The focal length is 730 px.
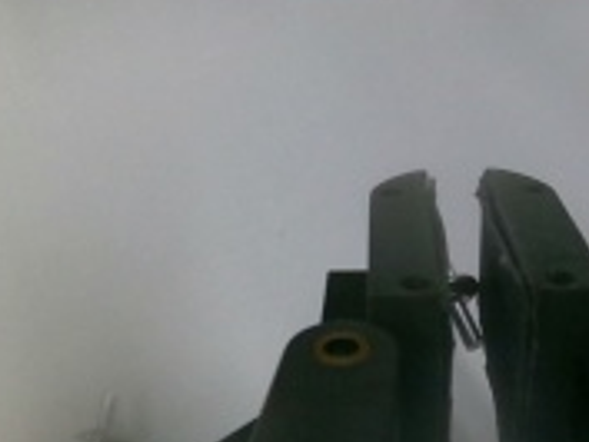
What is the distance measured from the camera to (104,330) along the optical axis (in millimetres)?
158

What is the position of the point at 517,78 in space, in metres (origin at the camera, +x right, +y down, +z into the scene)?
(0.054, -0.035, 0.170)

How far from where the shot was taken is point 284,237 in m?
0.160

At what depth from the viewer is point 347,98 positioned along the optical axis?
0.590ft

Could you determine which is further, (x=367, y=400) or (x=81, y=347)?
(x=81, y=347)

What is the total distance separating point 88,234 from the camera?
0.175 m

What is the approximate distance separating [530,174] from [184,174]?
82 millimetres

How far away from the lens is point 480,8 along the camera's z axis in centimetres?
18.7

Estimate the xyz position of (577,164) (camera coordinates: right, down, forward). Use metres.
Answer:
(0.062, -0.012, 0.151)

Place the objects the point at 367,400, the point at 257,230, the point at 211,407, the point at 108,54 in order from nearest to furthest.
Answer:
1. the point at 367,400
2. the point at 211,407
3. the point at 257,230
4. the point at 108,54

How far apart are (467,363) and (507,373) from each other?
38 millimetres

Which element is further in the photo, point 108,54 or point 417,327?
point 108,54

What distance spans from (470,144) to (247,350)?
0.219ft

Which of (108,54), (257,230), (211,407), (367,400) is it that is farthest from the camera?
(108,54)

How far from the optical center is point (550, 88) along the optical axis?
0.541 ft

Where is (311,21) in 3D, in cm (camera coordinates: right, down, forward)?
(0.5, -5.6, 20.1)

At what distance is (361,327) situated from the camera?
0.072 m

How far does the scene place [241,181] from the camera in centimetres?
17.3

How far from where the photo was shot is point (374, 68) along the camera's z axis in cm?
18.4

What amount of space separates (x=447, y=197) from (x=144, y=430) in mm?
76

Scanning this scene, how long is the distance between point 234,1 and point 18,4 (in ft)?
0.245

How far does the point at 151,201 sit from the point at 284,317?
0.048 meters

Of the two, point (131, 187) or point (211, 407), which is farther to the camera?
point (131, 187)
